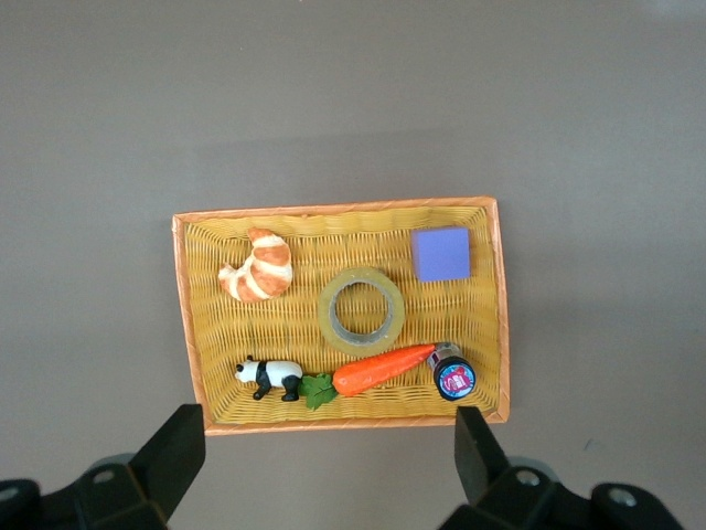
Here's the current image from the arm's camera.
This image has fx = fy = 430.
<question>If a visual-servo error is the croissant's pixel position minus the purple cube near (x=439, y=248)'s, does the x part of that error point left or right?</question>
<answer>Left</answer>
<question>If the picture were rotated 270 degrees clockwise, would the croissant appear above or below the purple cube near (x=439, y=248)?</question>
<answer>Below</answer>
